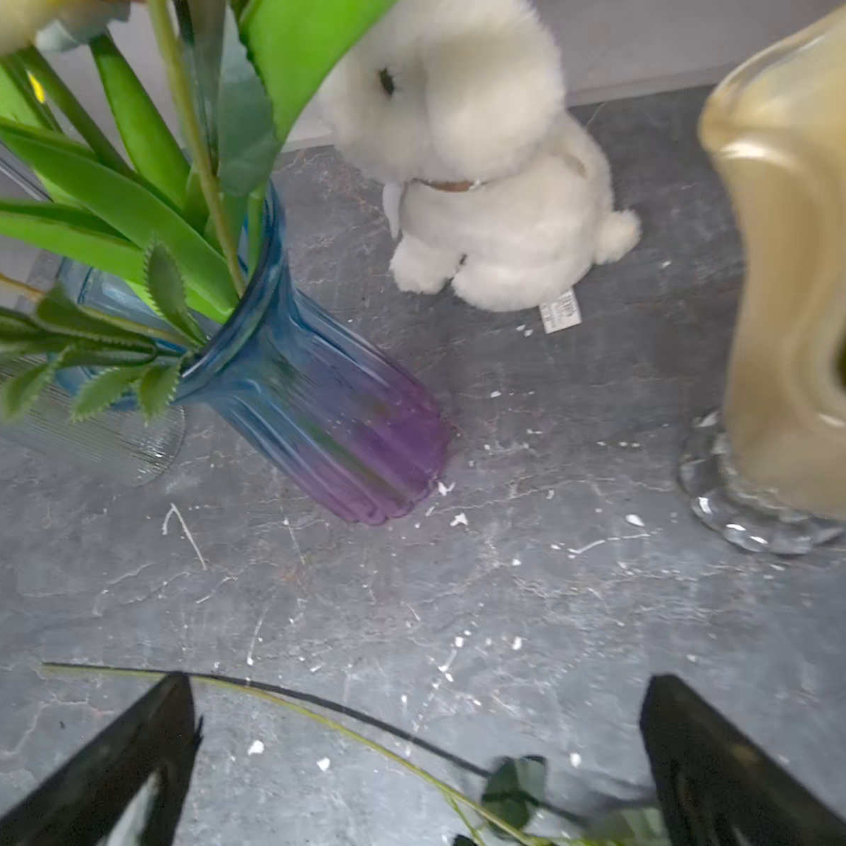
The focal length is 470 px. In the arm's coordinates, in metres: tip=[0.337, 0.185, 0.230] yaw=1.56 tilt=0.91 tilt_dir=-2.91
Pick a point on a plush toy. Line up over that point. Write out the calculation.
Plush toy: pixel (450, 118)
Where the gripper would land: (536, 662)
Offset right in the picture ≈ -0.004 m
Offset up in the picture ≈ 0.210 m
Picture right, in the arm's axes = (cos(yaw), sin(yaw)) = (cos(1.56), sin(1.56)) = (0.011, 1.000)
Picture up, in the arm's axes = (-sin(yaw), cos(yaw)) = (-1.000, 0.011)
Move = offset right × picture right + offset up × picture up = -0.004 × (0.011, 1.000) + 0.210 × (-1.000, 0.011) = (-0.210, -0.002) m
Goal = tip + move = (0.337, 0.185) + (-0.210, -0.002) = (0.127, 0.183) m
Length of the move = √((-0.210)² + (-0.002)²) = 0.210 m
Already lined up (within 0.02 m)? 0.210 ≥ 0.02, so no
